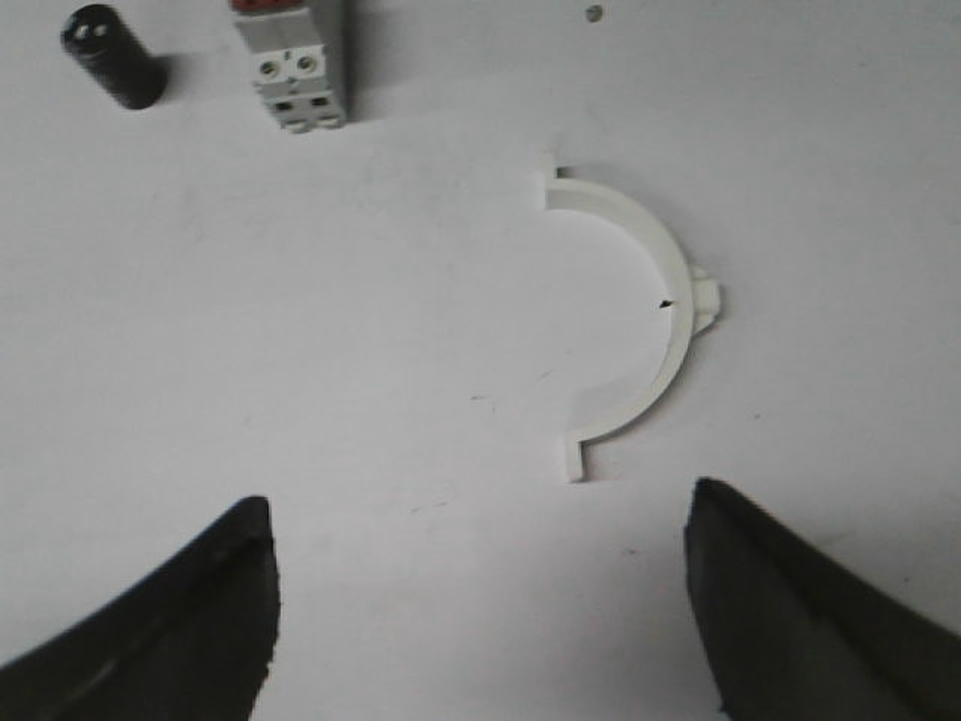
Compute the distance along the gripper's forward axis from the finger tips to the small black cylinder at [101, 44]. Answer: Around 0.282m forward.
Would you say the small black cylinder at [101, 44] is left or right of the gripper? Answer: Left, as far as I can tell.
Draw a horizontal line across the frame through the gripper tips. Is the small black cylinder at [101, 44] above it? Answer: Yes.
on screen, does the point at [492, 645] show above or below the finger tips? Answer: In the image, the point at [492, 645] is below the finger tips.
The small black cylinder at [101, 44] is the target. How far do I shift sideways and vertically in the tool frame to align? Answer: Move the gripper 0.183m left and 0.079m up.
